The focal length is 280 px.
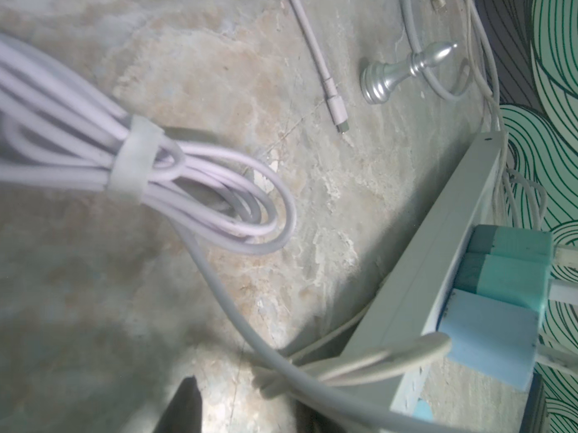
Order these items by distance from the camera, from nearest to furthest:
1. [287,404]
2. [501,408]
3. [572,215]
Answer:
1. [287,404]
2. [501,408]
3. [572,215]

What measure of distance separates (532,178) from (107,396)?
2.366ft

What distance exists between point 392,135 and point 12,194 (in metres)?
0.26

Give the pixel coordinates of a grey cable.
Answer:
(233, 309)

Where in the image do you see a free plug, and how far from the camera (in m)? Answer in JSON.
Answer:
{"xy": [339, 117], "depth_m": 0.190}

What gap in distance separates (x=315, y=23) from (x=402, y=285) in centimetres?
16.8

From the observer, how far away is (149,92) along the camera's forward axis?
105 mm

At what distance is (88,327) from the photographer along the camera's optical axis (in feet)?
0.27

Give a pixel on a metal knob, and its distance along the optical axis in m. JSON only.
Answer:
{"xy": [384, 80], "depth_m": 0.219}

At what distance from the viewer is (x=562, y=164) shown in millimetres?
563

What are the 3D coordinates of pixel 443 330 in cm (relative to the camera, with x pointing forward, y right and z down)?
(18.0, 9.0, 6.4)

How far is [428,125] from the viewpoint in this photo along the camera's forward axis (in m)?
0.32

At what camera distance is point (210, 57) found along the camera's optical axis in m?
0.13

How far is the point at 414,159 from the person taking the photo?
11.13 inches

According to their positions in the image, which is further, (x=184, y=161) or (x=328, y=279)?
(x=328, y=279)

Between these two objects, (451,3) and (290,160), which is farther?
(451,3)

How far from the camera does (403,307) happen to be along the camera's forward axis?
0.17 metres

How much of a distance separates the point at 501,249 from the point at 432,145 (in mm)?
132

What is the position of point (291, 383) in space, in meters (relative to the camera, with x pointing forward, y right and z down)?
(0.089, 0.000, 0.051)

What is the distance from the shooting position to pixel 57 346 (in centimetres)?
7.5
